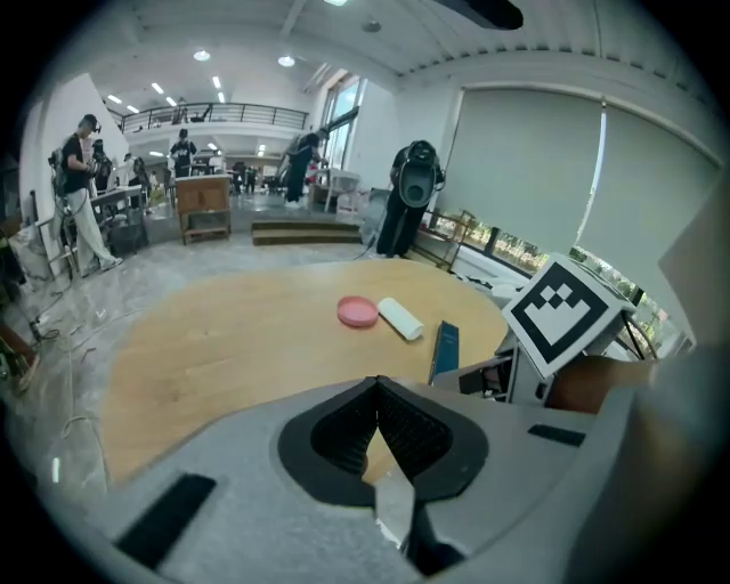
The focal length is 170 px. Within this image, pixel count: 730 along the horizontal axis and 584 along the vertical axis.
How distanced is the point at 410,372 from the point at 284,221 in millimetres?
2319

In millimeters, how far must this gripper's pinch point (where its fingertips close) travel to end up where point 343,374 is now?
141

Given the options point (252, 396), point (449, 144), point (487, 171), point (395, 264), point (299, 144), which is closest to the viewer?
point (252, 396)

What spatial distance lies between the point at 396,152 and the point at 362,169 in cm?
87.7

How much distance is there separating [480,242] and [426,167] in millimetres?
1110

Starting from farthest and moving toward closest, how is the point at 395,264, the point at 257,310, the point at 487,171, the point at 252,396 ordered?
the point at 487,171, the point at 395,264, the point at 257,310, the point at 252,396

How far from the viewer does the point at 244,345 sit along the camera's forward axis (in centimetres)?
22.2

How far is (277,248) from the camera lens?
5.632 ft

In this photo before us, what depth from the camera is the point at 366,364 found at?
0.251 metres

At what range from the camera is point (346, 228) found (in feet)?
8.152

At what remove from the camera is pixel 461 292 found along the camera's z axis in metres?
0.565

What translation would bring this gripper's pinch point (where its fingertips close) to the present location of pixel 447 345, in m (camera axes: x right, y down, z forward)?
(0.131, 0.041, 0.187)

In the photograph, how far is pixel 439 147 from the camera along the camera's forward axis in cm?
168.7

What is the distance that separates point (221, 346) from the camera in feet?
0.675

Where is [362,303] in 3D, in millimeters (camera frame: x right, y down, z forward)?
(-21, 22, 369)

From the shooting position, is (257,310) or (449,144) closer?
(257,310)

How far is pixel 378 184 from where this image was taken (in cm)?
257.8

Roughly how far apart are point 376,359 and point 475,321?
315 millimetres

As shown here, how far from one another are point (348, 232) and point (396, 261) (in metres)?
1.984

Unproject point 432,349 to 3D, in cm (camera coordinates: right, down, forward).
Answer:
(11.3, 10.5, 30.7)

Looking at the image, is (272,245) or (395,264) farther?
(272,245)

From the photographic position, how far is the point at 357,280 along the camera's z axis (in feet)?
1.546

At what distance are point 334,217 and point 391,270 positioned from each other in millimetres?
2414

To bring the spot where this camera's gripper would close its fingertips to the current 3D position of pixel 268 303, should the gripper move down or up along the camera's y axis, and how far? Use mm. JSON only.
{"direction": "up", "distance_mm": 33}

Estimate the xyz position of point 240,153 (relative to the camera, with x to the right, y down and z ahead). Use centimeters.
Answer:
(-433.0, -460.7, 391.7)

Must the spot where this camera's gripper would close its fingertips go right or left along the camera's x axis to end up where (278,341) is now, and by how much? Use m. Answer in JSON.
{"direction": "left", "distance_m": 0.153}

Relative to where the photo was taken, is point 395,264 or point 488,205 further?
point 488,205
